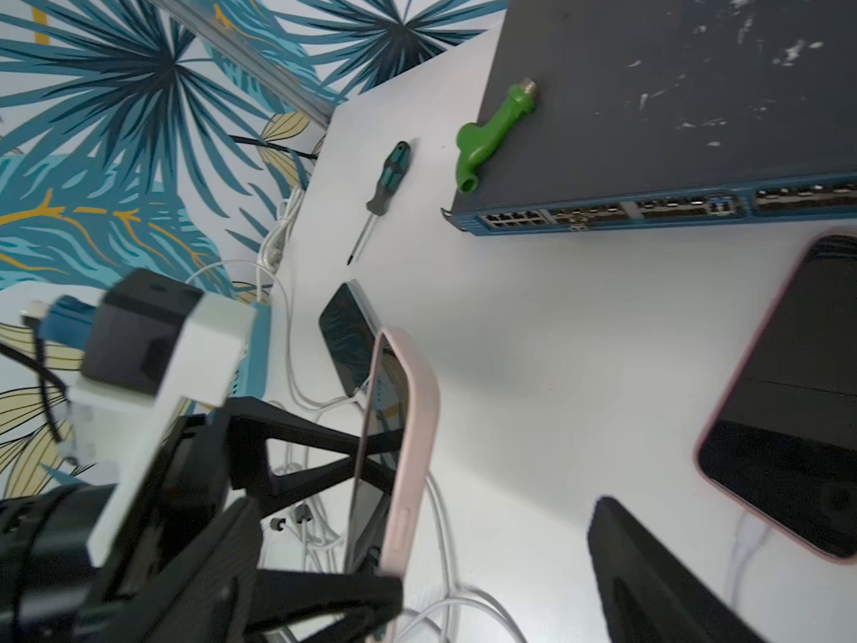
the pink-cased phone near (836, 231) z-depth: 233 mm
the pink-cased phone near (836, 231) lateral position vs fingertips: 238 mm to the right
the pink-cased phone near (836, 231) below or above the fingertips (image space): above
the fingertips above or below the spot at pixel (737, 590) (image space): above
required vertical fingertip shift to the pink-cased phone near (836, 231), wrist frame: 10 mm up
